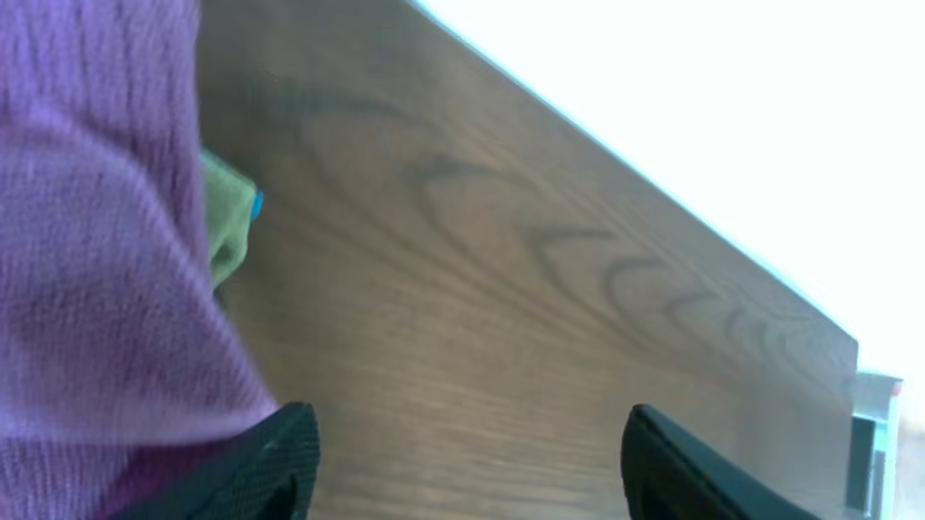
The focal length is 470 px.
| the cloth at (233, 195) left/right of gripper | left |
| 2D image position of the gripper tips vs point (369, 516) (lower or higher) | higher |
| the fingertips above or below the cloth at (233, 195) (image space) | below |
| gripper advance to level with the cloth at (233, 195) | 10.2 cm |
